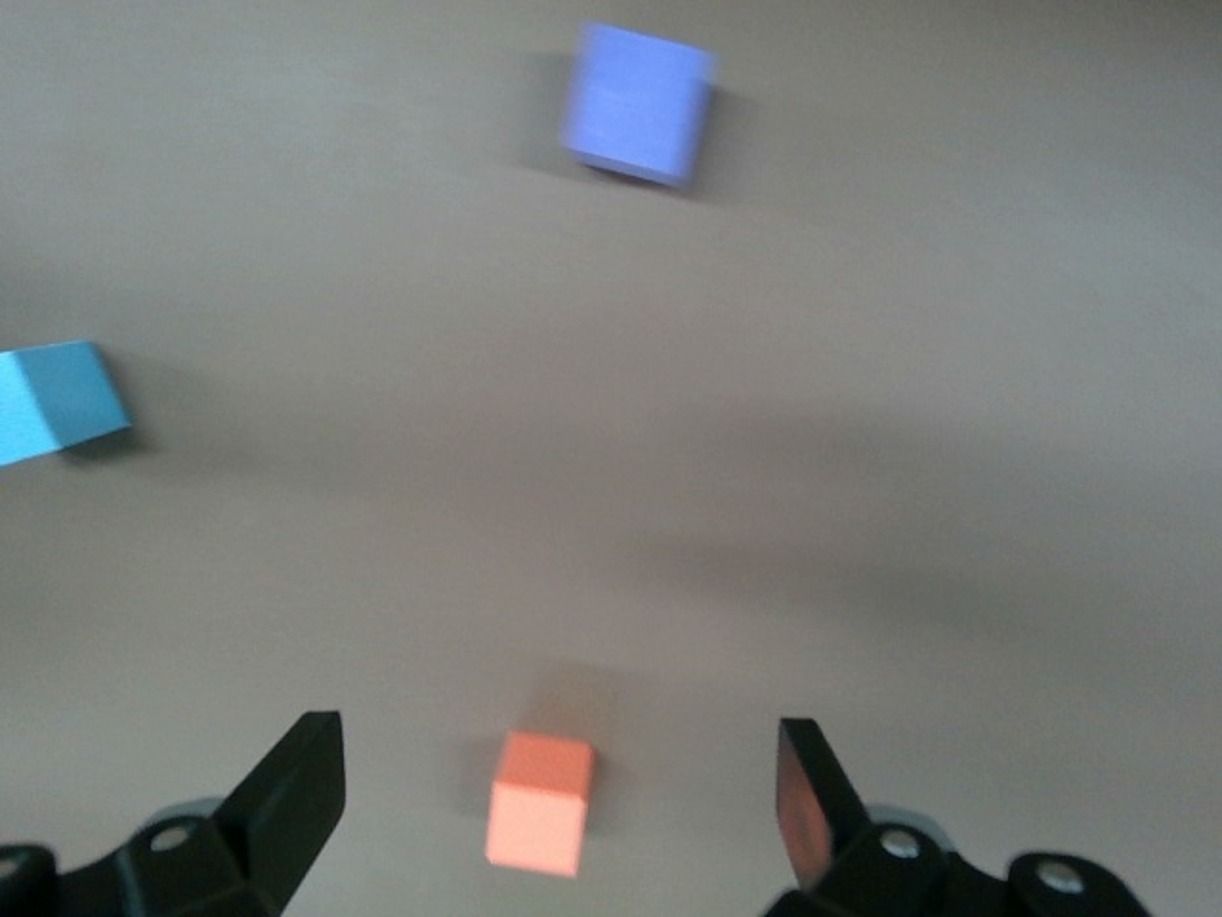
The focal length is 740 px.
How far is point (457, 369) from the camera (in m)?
0.471
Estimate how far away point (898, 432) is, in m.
0.471
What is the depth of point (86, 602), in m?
0.526
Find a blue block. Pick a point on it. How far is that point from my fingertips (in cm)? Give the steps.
Where the fingertips would meet: pixel (567, 730), depth ≈ 16.4 cm
Blue block: pixel (58, 392), depth ≈ 44.3 cm
Forward = object depth − fingertip depth = 44.3 − 16.4 = 27.9 cm
Right of the fingertips ≈ -32.7 cm
Down from the fingertips ≈ -10.1 cm
Straight-line distance = √(forward² + right² + down²) = √(27.9² + (-32.7)² + (-10.1)²) = 44.2 cm
